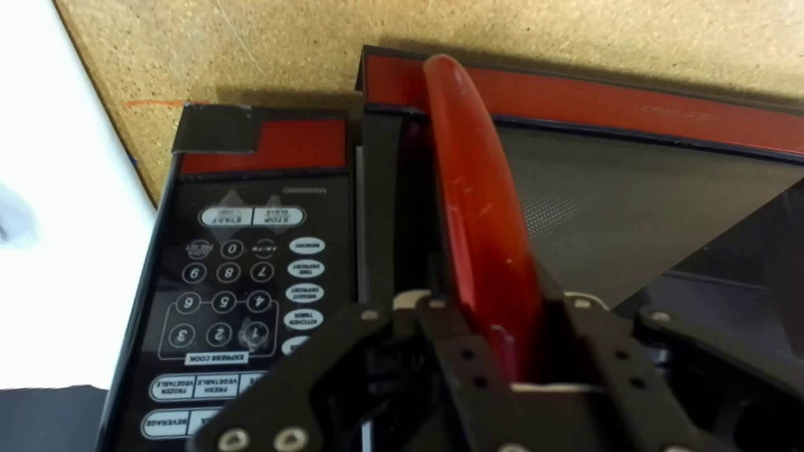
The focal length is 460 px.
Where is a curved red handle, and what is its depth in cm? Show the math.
Pixel: (487, 233)
Edge pixels: (446, 225), (520, 208)
Size in the image = sqrt((520 - 446)**2 + (225 - 208)**2) = 76 px
Actual size ~ 2.6 cm
Depth = focal length * actual size / size in the image = 460 * 2.6 / 76 = 15.7 cm
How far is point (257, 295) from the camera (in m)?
0.213
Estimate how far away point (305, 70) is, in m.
0.291
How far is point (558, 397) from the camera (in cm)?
9.5
